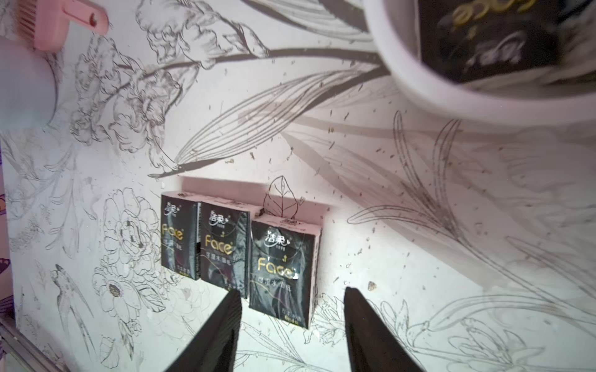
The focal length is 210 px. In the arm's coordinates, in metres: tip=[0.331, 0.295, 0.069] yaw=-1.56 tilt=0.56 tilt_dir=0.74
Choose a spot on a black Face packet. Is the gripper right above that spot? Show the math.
Black Face packet: pixel (284, 254)
Where the gripper would land: (326, 253)
Error right in the image ~ -0.023 m
Error up in the image ~ 0.003 m
Image right, in the arm's axes = (cos(yaw), sin(yaw)) = (cos(-1.56), sin(-1.56)) = (0.011, -1.000)
Image up, in the arm's axes = (-sin(yaw), cos(yaw)) = (1.000, 0.011)
Move = error right * image right + error up * image up = -0.023 * (0.011, -1.000) + 0.003 * (1.000, 0.011) = (0.003, 0.023) m
Goal = tip + move = (0.331, 0.295) + (0.003, 0.023) = (0.334, 0.318) m
Length of the move = sqrt(0.003**2 + 0.023**2) = 0.023 m
Lined up (within 0.02 m)? 0.023 >= 0.02, so no
